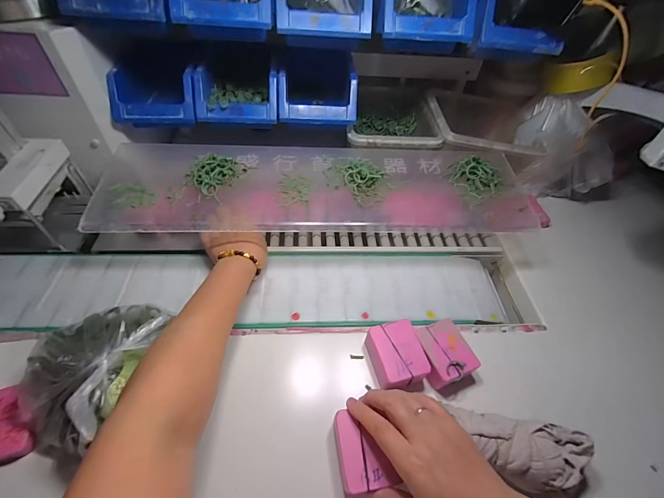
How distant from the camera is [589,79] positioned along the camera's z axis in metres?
0.505

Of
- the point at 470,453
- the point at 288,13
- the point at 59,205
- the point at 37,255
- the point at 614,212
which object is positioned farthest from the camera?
the point at 614,212

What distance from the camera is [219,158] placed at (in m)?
0.445

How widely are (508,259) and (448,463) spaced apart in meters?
0.376

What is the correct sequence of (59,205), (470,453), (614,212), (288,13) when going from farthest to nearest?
(614,212)
(59,205)
(288,13)
(470,453)

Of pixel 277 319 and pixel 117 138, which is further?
pixel 117 138

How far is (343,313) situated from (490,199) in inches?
10.70

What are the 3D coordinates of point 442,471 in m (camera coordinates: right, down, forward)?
(0.093, 0.186, 0.264)

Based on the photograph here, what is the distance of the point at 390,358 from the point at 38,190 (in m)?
0.519

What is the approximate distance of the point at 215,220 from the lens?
472 millimetres

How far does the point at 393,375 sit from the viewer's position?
36.3 centimetres

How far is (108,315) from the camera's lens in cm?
38.0

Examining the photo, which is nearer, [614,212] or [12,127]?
[12,127]

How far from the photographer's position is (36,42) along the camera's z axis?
15.60 inches

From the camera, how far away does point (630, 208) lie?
2.159 feet

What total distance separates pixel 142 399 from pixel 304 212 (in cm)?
37.1

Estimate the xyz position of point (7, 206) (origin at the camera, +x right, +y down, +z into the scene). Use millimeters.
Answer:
(-413, -54, 401)

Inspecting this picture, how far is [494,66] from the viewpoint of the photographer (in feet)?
2.026

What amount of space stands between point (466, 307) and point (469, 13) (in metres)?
0.398

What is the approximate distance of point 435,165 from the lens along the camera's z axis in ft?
1.676

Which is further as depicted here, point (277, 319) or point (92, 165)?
point (92, 165)

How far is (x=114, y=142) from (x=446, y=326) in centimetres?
57.8

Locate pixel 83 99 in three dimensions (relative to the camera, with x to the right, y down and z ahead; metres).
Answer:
(-0.355, -0.214, 0.452)
